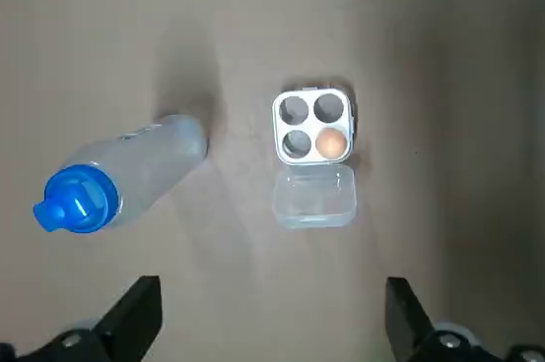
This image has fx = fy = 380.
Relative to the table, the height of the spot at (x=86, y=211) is 247 millimeters.
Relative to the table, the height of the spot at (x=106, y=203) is 238 millimeters.
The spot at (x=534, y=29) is 0 millimeters above the table.
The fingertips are 406 millimeters off the table.
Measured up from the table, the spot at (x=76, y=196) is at 247 millimeters.
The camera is 544 millimeters above the table.
